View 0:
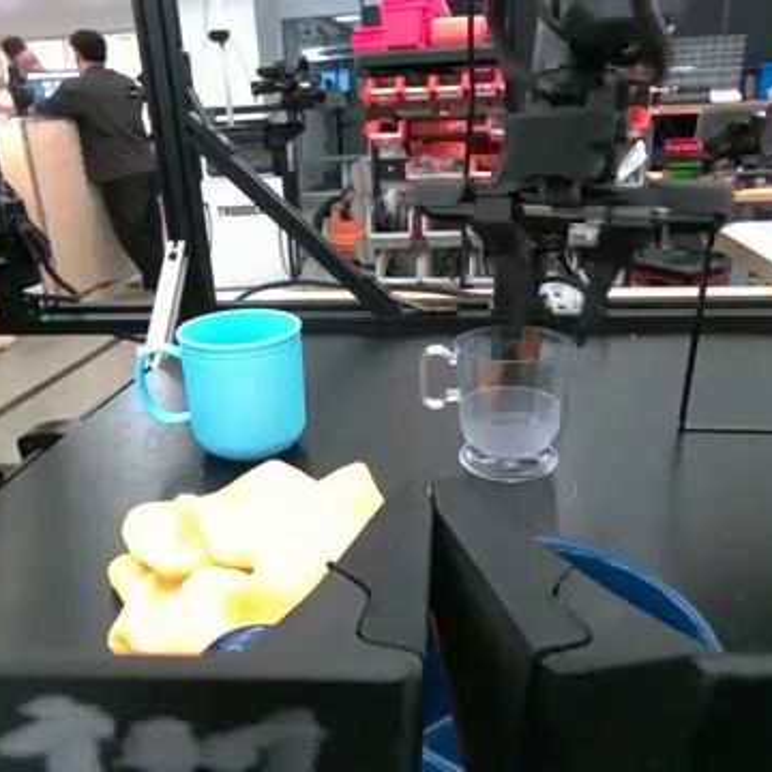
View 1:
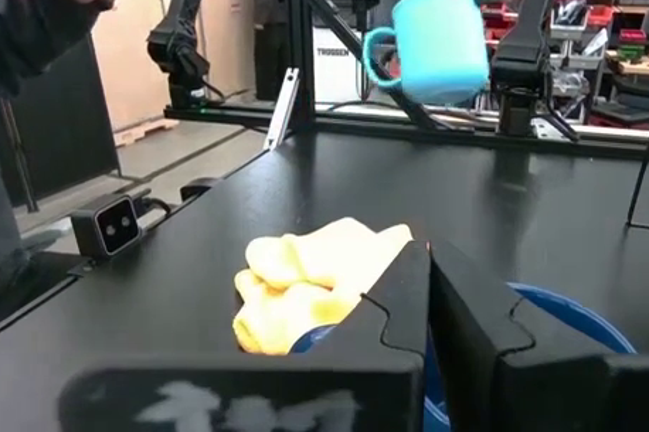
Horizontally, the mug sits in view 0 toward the left.
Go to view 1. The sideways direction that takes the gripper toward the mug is right.
